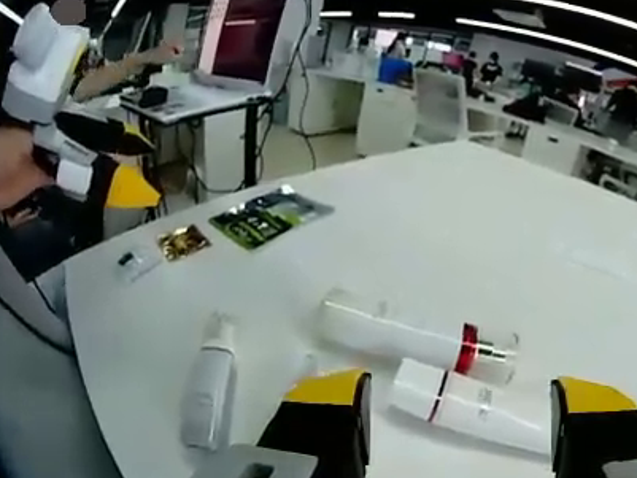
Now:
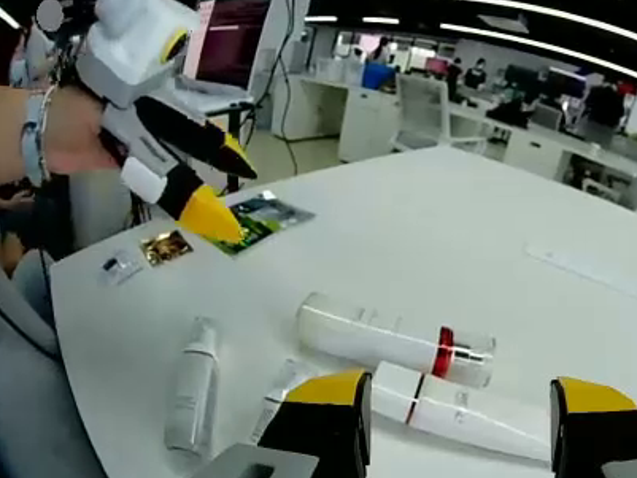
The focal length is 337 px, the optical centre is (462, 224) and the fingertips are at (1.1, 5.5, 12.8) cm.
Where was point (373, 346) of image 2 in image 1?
[395, 342]
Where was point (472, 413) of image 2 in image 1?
[496, 411]
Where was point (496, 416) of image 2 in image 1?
[520, 414]
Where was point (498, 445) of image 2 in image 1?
[523, 443]
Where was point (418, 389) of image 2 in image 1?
[442, 386]
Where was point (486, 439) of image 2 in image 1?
[511, 437]
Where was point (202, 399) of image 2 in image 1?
[220, 396]
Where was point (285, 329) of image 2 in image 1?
[304, 325]
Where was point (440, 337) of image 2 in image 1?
[464, 334]
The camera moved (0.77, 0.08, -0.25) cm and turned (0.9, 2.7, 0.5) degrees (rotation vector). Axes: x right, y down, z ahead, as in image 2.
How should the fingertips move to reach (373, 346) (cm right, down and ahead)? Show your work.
Same point in image 1: (395, 342)
Lens distortion: small
Corrected for the turn = (395, 342) rotated by (-0.9, -2.7, -0.5) degrees = (379, 350)
Shift in x = 379 - 373 = 6 px, too small to triangulate
Depth by eye: about 24.5 cm
Right of the camera: about -7.0 cm
Down from the camera: about 9.5 cm
Offset = (right, down, depth) - fingertips = (-7.0, 9.5, 24.5) - (1.1, 5.5, 12.8) = (-8.1, 4.0, 11.7) cm
Between the fingers? no
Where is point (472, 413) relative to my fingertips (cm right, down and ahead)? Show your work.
Same point in image 1: (496, 411)
Lens distortion: too large to triangulate
Depth by eye: about 20.7 cm
Right of the camera: about 0.7 cm
Down from the camera: about 13.1 cm
Offset = (right, down, depth) - fingertips = (0.7, 13.1, 20.7) - (1.1, 5.5, 12.8) = (-0.4, 7.6, 7.9) cm
Between the fingers? no
